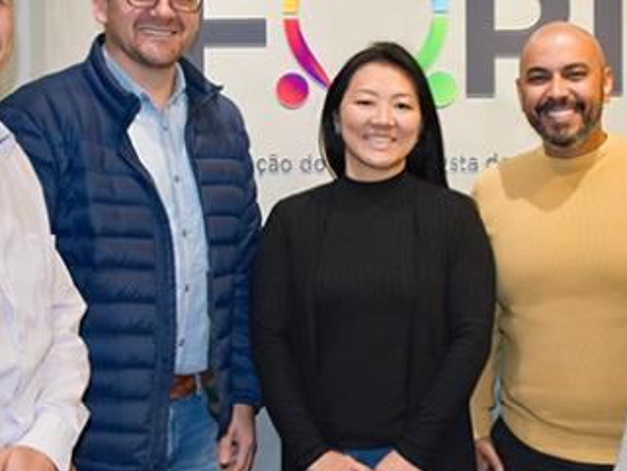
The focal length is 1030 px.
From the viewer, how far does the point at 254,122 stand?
11.0 feet

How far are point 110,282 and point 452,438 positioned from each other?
0.86 meters

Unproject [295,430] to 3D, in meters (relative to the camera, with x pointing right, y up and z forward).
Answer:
(-0.04, -0.44, 2.35)

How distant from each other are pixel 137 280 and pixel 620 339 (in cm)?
111

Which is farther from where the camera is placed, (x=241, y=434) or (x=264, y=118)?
(x=264, y=118)

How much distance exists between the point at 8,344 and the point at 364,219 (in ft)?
3.04

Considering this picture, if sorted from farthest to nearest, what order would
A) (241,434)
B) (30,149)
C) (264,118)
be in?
(264,118)
(241,434)
(30,149)

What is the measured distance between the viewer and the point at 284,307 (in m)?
2.41

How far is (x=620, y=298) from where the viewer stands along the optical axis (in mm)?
2346

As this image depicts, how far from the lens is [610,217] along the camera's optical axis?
7.79 feet

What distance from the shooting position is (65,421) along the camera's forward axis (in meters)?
1.87

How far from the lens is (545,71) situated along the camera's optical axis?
2.47 m

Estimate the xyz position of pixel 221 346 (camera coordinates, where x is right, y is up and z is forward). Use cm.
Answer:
(-22, -27, 248)

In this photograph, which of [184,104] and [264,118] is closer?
[184,104]

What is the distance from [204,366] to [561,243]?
0.90 m

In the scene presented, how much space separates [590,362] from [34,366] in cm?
124

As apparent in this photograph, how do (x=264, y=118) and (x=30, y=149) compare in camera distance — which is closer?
(x=30, y=149)

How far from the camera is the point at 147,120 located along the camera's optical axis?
240 centimetres

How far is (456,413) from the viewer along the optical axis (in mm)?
2353

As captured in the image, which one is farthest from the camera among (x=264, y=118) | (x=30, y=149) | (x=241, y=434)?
(x=264, y=118)

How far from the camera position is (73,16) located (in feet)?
11.1

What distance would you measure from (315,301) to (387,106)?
49 centimetres

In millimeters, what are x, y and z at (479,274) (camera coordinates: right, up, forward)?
(389, -92, 2388)
